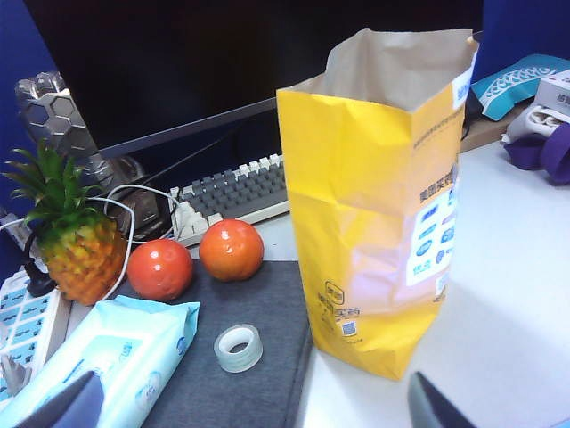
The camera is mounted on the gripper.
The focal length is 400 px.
- What's the depth to pixel column 44, row 96, in cm? No need to be exact.
= 54
- Which is the far one, the pineapple at column 78, row 243 or the tape roll at column 239, row 346?
= pineapple
- Pixel column 448, row 386 to the tape roll at column 239, row 346, how far, in cm? No need to be exact.
= 20
- Who's closer to the camera, pixel column 533, row 137 or pixel column 363, row 352?
= pixel column 363, row 352
